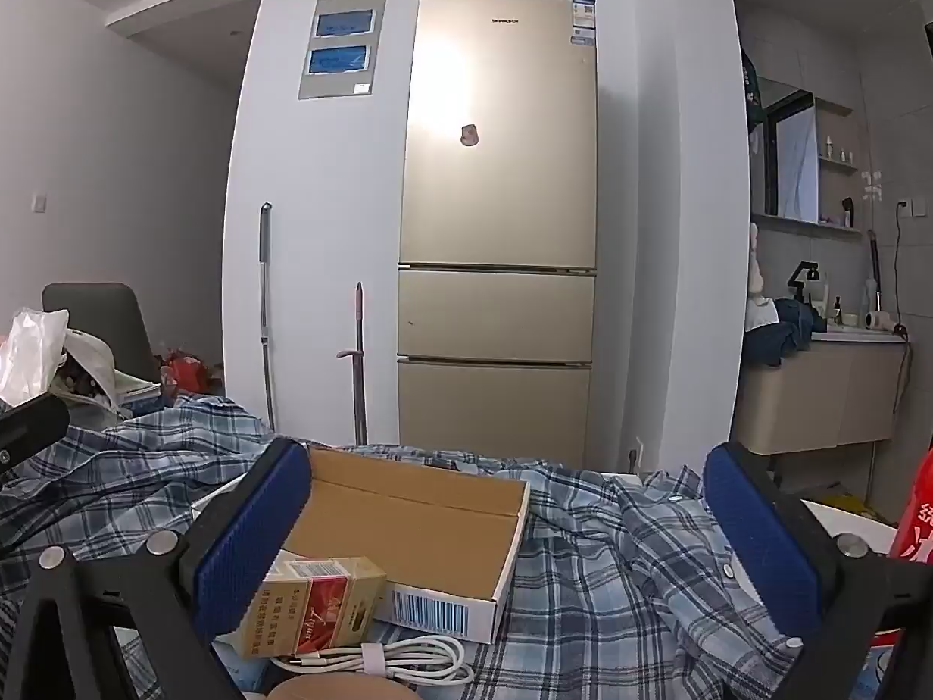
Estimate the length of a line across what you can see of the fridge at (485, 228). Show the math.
Real size ≈ 51.3 cm
Edge pixels: (402, 225), (595, 232)
Size in pixels = √((595 − 402)² + (232 − 225)²) = 193 px
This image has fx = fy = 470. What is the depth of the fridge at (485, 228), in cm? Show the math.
Depth = focal length × real size ÷ size in pixels = 470 × 51.3 ÷ 193 = 124.9 cm
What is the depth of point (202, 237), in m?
3.053
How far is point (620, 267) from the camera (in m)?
1.736
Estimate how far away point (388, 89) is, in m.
1.676
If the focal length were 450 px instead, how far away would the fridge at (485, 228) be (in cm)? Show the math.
Depth = focal length × real size ÷ size in pixels = 450 × 51.3 ÷ 193 = 119.6 cm
